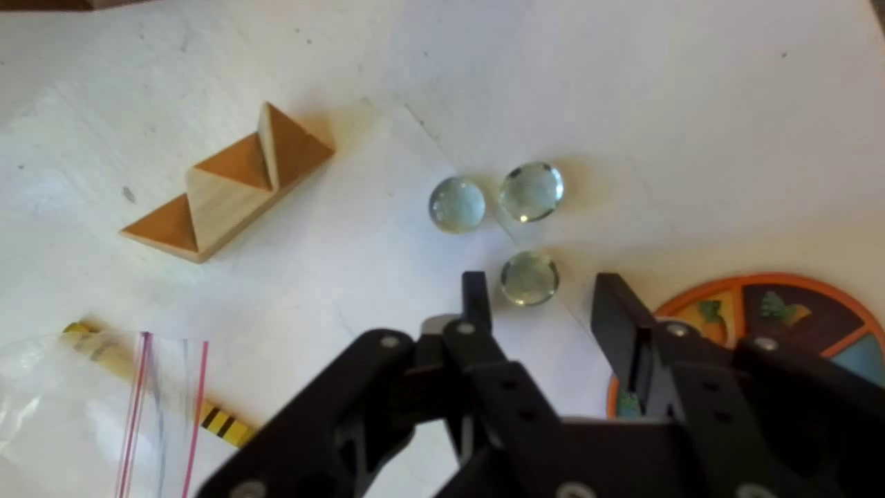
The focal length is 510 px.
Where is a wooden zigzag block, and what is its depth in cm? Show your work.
Location: (240, 180)
Opposite edges: (160, 249), (301, 127)
Apparent size = sqrt((301 - 160)**2 + (249 - 127)**2) = 186 px
True size ~ 5.7 cm
Depth = focal length * true size / apparent size = 510 * 5.7 / 186 = 15.6 cm
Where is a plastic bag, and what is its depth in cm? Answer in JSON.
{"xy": [99, 388], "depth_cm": 19.3}
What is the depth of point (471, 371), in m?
0.101
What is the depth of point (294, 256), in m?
0.174
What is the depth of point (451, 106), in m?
0.156
